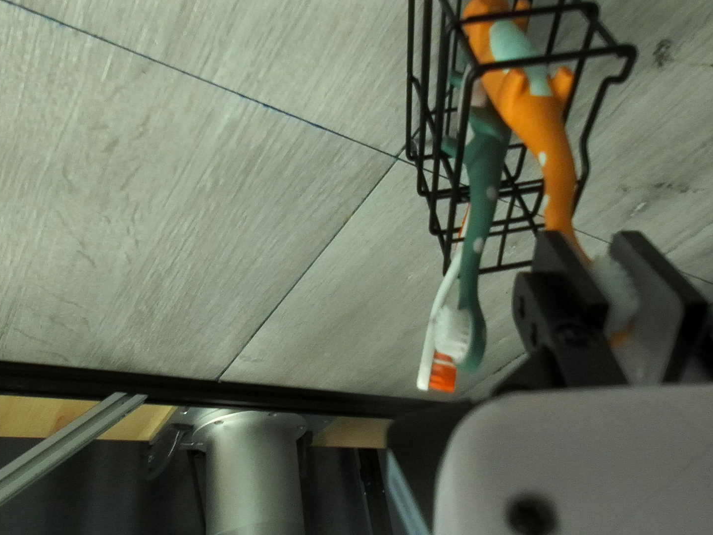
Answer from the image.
pixel (162, 182) camera range (millimeters):
317
sensor-to-pixel (553, 282) distance (millimeters):
142
viewer distance to pixel (565, 361) (millimeters):
108
